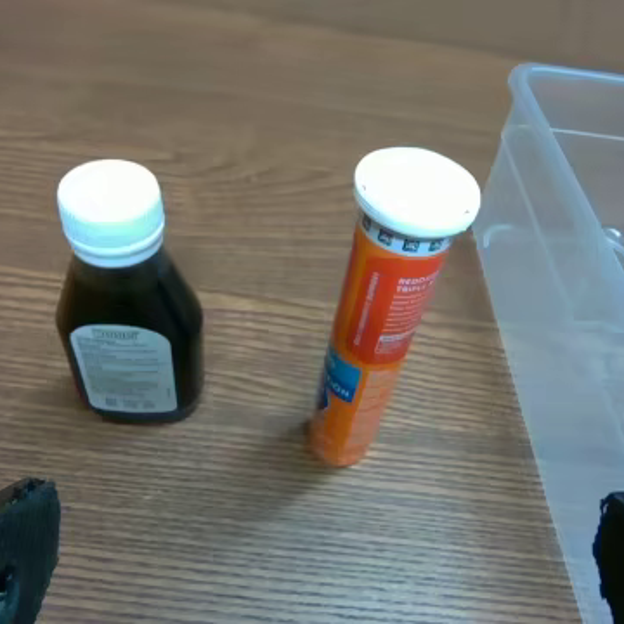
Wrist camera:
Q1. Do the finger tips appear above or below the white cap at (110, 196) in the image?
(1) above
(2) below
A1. (2)

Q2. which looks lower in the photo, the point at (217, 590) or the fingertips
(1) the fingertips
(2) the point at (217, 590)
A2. (2)

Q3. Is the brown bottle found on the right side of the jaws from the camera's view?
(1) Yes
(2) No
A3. (2)

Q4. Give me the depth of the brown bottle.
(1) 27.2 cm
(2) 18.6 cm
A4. (2)

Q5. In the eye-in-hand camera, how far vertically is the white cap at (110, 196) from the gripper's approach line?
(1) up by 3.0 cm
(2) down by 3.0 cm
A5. (1)

